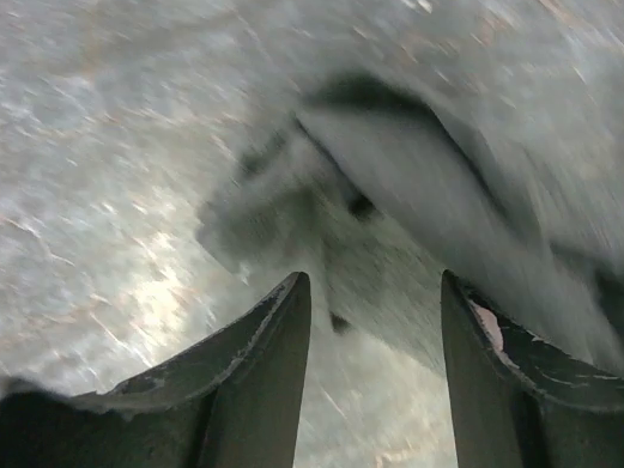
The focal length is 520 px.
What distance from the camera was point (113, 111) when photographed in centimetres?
18.2

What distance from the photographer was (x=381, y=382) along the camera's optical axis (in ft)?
0.666

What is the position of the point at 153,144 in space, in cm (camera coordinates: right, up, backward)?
(-5.3, 3.1, -18.4)

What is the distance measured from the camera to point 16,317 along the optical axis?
0.619 feet

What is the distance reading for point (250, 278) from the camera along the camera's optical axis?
7.60 inches

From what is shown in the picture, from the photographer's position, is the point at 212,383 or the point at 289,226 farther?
the point at 289,226

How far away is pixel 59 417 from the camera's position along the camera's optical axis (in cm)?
4.1

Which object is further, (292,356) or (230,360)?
(292,356)

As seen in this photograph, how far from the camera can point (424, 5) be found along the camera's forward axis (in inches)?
7.23

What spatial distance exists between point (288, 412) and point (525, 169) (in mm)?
138

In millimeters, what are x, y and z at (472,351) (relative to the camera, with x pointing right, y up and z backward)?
(30, -22, -93)

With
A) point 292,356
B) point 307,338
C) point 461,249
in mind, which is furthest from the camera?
point 461,249

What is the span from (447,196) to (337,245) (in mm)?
44

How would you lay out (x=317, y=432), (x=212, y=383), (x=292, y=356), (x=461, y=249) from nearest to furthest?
(x=212, y=383)
(x=292, y=356)
(x=461, y=249)
(x=317, y=432)

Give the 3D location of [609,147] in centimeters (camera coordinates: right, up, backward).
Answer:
(12.2, 3.5, -19.7)

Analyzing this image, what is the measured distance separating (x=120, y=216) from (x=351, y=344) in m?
0.095

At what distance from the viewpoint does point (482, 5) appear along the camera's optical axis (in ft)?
0.607

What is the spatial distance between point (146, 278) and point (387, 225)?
0.086m

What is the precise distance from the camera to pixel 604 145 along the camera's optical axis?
197 millimetres

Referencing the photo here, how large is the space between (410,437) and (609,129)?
14.9cm

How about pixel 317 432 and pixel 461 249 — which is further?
pixel 317 432

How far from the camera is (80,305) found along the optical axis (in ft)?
0.623
